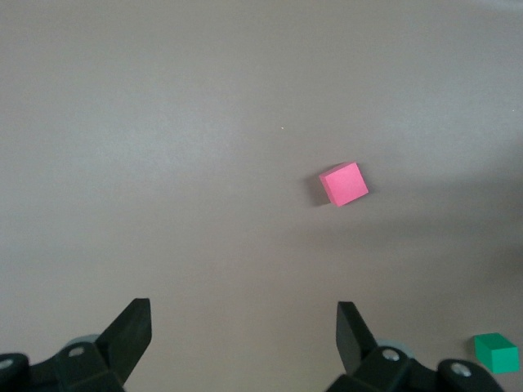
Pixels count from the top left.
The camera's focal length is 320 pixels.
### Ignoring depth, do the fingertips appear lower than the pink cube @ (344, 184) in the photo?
Yes.

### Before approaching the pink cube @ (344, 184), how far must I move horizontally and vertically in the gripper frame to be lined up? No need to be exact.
15 centimeters right, 5 centimeters up.

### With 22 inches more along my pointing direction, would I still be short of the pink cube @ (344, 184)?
no

